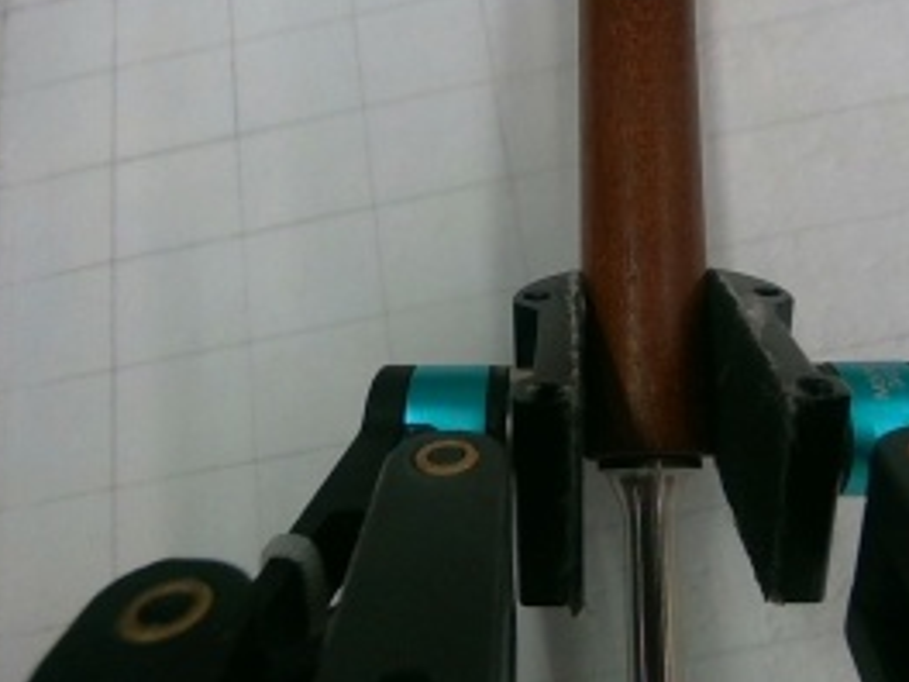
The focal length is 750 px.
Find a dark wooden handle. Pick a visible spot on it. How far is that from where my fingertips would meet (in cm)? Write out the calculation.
Where the fingertips would meet: pixel (627, 352), depth ≈ 11.2 cm
Dark wooden handle: pixel (642, 91), depth ≈ 9.6 cm
Ahead = object depth − fingertip depth = 9.6 − 11.2 = -1.6 cm
Right of the fingertips ≈ 0.1 cm
Down from the fingertips ≈ -3.4 cm
Distance = √(ahead² + right² + down²) = √((-1.6)² + 0.1² + (-3.4)²) = 3.8 cm
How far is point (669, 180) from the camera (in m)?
0.094
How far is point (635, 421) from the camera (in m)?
0.087
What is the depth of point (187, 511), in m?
0.118
